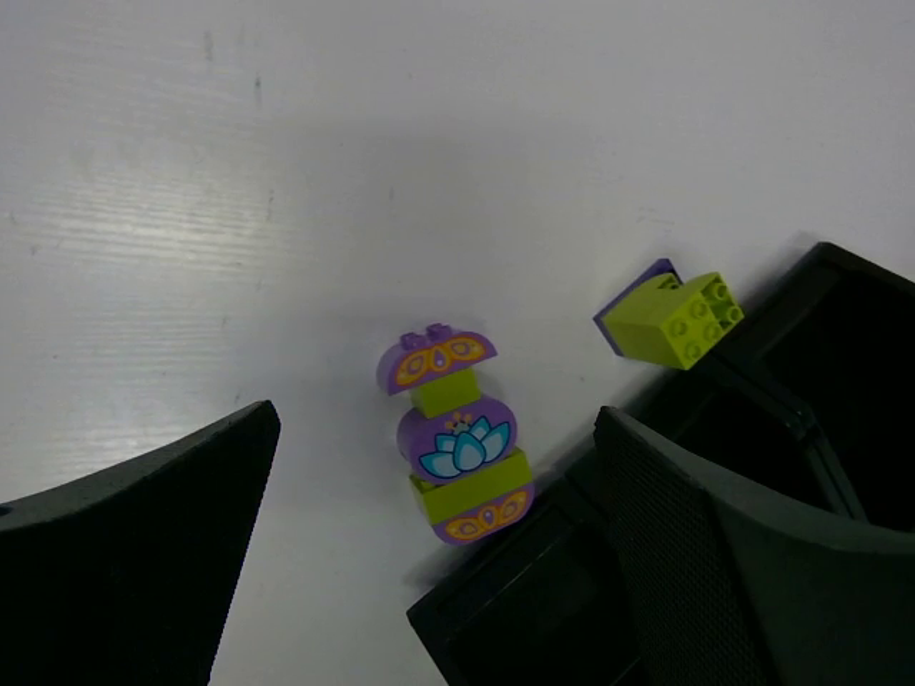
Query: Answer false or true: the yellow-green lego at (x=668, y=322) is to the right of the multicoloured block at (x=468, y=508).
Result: True.
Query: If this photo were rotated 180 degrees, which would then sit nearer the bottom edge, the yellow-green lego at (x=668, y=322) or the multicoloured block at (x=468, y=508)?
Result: The yellow-green lego.
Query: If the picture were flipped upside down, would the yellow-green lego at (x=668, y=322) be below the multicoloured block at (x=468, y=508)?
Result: Yes.
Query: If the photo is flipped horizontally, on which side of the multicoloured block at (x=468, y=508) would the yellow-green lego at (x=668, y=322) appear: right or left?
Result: Left.
